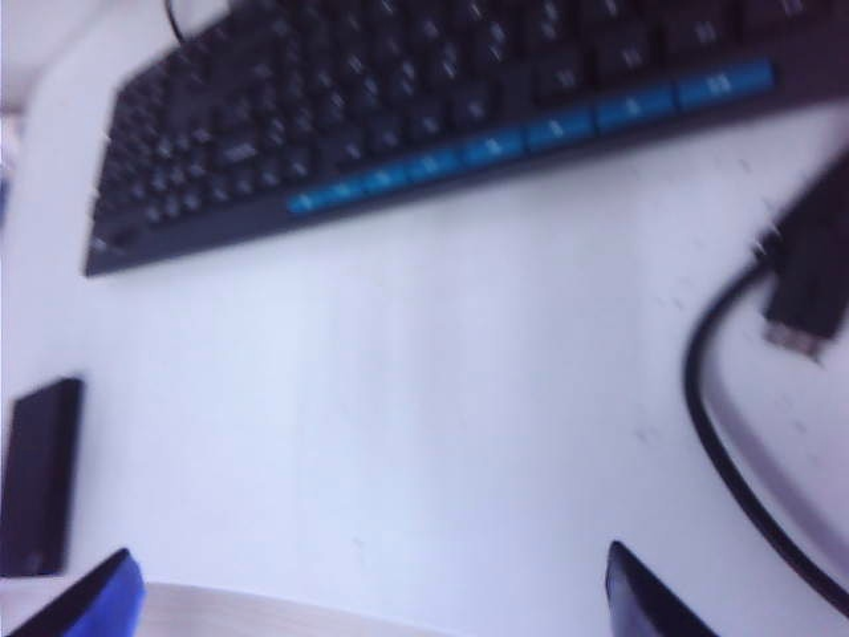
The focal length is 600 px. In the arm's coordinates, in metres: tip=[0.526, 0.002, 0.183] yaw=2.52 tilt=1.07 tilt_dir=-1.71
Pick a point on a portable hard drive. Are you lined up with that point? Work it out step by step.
Portable hard drive: at (41, 471)
Where the gripper would land if it went straight down: (626, 548)
Error right in the picture ≈ -0.354 m
Error up in the picture ≈ 0.032 m
Picture right, in the arm's axes = (cos(yaw), sin(yaw)) = (cos(2.52), sin(2.52)) = (-0.813, 0.582)
Picture up, in the arm's axes = (-sin(yaw), cos(yaw)) = (-0.582, -0.813)
Move = error right × picture right + error up × picture up = -0.354 × (-0.813, 0.582) + 0.032 × (-0.582, -0.813) = (0.269, -0.232) m
Goal = tip + move = (0.526, 0.002) + (0.269, -0.232) = (0.795, -0.230) m
Length of the move = √(0.269² + (-0.232)²) = 0.355 m
Lined up (within 0.02 m)? 0.355 ≥ 0.02, so no
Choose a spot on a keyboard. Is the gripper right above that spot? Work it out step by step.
Keyboard: at (438, 118)
Where the gripper would land if it went straight down: (626, 548)
Error right in the picture ≈ -0.040 m
Error up in the picture ≈ 0.136 m
Picture right, in the arm's axes = (cos(yaw), sin(yaw)) = (cos(2.52), sin(2.52)) = (-0.813, 0.582)
Picture up, in the arm's axes = (-sin(yaw), cos(yaw)) = (-0.582, -0.813)
Move = error right × picture right + error up × picture up = -0.040 × (-0.813, 0.582) + 0.136 × (-0.582, -0.813) = (-0.047, -0.134) m
Goal = tip + move = (0.526, 0.002) + (-0.047, -0.134) = (0.479, -0.132) m
Length of the move = √((-0.047)² + (-0.134)²) = 0.142 m
Lined up (within 0.02 m)? 0.142 ≥ 0.02, so no
